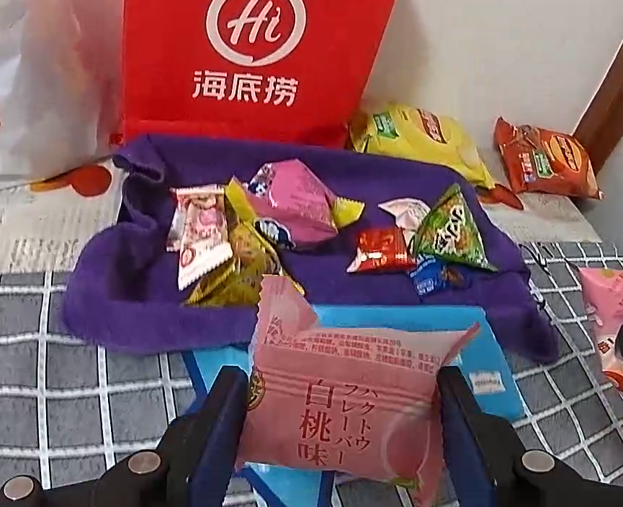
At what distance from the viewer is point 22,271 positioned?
0.292 meters

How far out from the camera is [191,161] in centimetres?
40.4

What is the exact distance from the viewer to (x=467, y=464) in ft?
0.263

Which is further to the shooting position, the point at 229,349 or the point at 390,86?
the point at 390,86

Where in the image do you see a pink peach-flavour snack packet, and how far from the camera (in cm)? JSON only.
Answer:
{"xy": [347, 404], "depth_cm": 9.9}

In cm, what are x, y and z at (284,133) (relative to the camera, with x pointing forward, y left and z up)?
(42.0, 2.7, 11.7)

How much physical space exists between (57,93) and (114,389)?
0.249 meters

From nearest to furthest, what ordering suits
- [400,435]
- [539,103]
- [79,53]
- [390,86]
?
1. [400,435]
2. [79,53]
3. [390,86]
4. [539,103]

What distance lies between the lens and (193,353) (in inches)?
11.10

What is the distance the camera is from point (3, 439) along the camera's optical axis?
0.660 feet

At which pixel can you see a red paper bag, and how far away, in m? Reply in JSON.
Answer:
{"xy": [268, 9], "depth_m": 0.329}

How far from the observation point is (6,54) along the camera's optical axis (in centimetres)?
25.4

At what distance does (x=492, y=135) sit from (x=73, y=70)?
1.873ft

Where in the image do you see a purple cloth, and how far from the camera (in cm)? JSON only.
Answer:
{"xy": [117, 296], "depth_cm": 25.8}

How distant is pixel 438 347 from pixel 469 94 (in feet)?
1.802

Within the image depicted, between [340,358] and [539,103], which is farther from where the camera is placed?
[539,103]

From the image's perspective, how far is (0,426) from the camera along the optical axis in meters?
0.205

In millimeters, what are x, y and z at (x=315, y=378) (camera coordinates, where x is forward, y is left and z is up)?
(101, -1, -29)

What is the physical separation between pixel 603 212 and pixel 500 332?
1.605 ft

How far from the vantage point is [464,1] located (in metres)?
0.454
